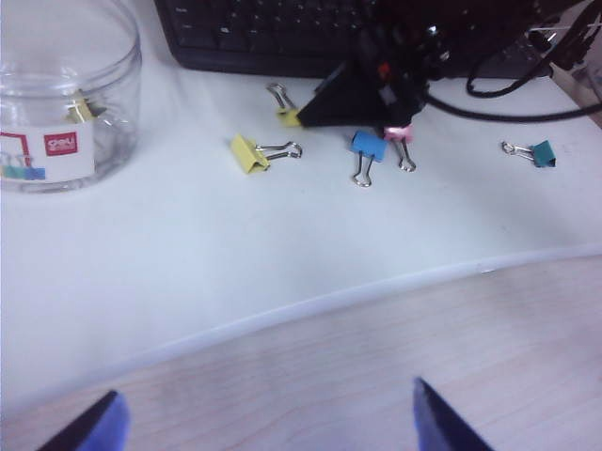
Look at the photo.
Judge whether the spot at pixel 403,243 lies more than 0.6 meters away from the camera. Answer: No
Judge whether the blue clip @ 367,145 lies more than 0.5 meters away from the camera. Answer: No
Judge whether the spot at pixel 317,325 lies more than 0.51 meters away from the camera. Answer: No
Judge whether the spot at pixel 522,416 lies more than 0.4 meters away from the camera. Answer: No
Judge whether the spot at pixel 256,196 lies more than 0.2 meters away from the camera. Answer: Yes
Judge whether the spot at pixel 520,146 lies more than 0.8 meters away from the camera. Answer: No
